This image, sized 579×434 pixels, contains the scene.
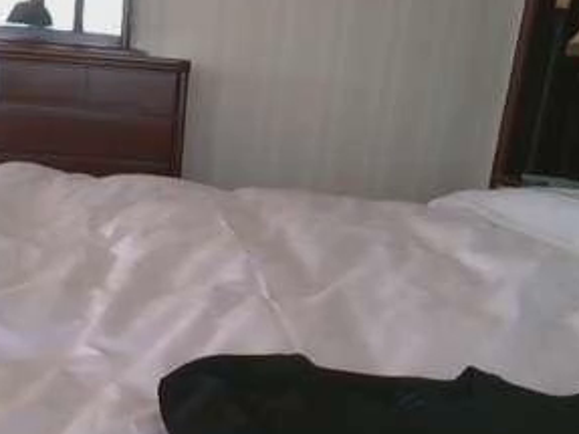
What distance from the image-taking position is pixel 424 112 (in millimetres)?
3964

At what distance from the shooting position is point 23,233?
115.7 centimetres

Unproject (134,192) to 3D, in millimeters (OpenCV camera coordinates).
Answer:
(-295, -45, 1499)

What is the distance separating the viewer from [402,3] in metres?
3.842

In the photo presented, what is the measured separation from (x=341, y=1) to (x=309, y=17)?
0.526ft

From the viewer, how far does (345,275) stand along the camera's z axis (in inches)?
43.40

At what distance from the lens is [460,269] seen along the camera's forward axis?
1.220m

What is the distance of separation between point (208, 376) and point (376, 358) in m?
0.224

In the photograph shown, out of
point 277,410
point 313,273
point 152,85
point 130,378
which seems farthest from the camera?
point 152,85

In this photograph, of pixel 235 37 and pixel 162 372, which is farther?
pixel 235 37

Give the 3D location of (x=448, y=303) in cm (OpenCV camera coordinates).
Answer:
(19.4, 11.0, 101.4)

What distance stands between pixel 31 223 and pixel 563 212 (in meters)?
0.990

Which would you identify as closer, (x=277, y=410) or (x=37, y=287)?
(x=277, y=410)

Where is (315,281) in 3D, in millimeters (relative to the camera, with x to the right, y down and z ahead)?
(32, 86, 1052)

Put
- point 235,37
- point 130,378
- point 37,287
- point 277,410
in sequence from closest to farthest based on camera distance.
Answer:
point 277,410
point 130,378
point 37,287
point 235,37

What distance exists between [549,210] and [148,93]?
193.4 centimetres

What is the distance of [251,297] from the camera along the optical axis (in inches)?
36.67

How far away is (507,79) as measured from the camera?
158.24 inches

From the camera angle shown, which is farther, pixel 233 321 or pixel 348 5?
pixel 348 5

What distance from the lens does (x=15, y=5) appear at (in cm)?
342.3

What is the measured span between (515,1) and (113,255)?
10.840ft

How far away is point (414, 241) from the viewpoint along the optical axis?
141.3 centimetres

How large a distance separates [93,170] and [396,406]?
2.689 meters
